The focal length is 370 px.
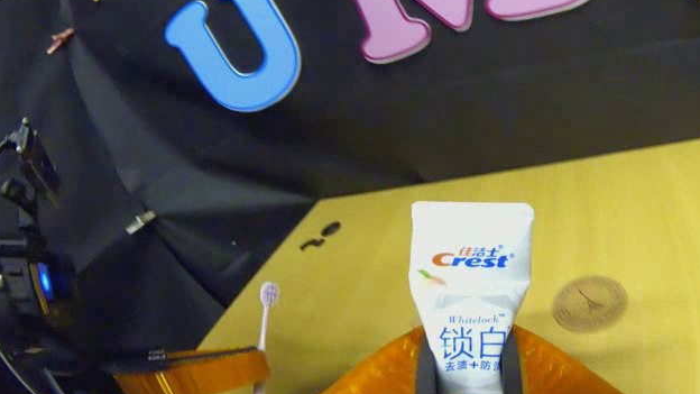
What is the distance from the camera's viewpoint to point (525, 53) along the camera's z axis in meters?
0.45

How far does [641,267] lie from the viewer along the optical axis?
0.32m

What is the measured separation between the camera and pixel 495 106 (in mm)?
544

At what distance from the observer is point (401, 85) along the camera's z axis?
1.900 ft

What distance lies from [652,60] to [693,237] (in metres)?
0.31

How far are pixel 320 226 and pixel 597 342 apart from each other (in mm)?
697

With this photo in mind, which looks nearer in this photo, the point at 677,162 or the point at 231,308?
the point at 677,162

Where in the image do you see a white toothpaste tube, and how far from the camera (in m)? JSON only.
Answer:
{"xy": [471, 287], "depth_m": 0.121}

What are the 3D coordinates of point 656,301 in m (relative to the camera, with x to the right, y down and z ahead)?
(0.319, 0.143, 0.272)

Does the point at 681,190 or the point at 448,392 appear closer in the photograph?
the point at 448,392

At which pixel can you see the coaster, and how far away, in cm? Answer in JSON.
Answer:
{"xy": [589, 303], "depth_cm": 33.2}

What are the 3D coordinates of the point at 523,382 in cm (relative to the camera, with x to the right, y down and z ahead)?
(4.7, 6.7, 8.8)

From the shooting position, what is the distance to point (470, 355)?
0.11 meters

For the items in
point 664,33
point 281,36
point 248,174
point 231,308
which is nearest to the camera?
point 664,33

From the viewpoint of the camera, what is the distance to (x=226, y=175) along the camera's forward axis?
38.26 inches

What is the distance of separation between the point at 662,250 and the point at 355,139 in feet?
1.96

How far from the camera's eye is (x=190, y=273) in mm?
1054

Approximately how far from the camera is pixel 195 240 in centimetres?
106.9

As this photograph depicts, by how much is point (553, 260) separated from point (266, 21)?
62.9cm
